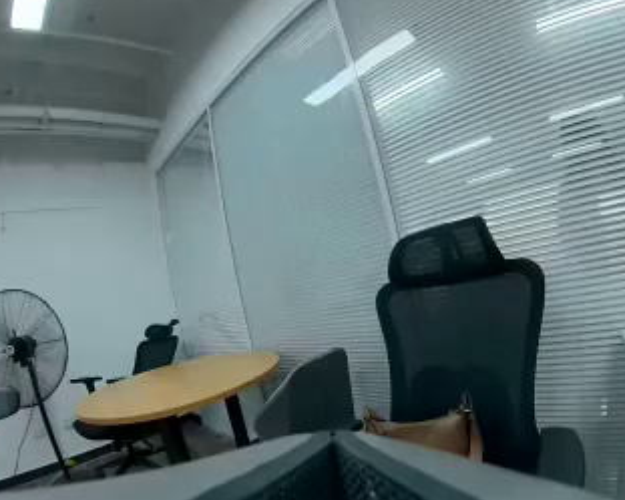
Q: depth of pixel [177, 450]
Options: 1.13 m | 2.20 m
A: 1.13 m
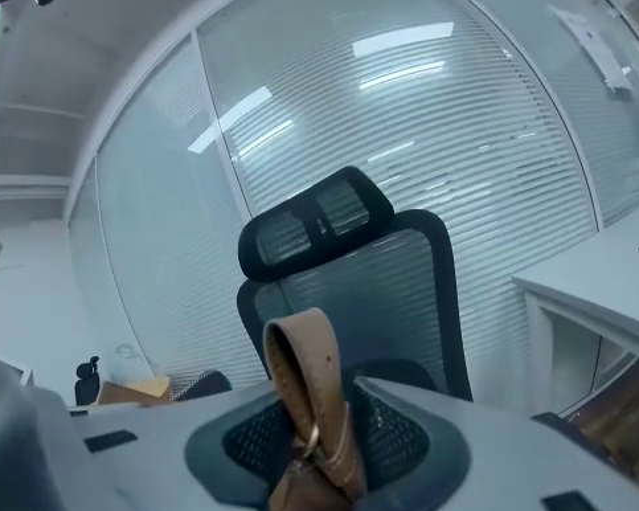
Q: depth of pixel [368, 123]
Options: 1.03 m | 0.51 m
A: 0.51 m
